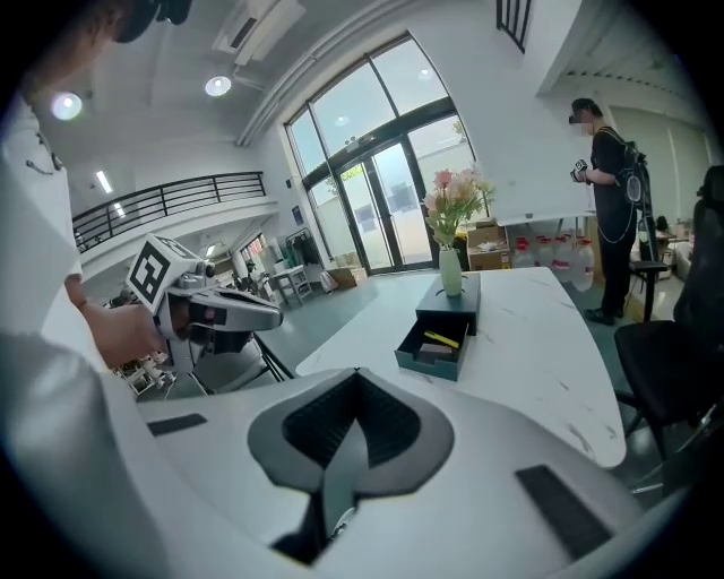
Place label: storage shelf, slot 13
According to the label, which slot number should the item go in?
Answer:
Slot 13
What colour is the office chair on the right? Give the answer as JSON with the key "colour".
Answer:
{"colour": "black"}
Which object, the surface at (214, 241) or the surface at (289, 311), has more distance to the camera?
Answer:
The surface at (214, 241)
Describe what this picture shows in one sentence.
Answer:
A gripper faces a white marbled table in a bright, high-ceilinged room with tall glass doors, while a person in dark clothes stands in the background.
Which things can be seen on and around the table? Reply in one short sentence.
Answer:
There is a vase of flowers, an open box with a yellow item in it, and a black office chair.
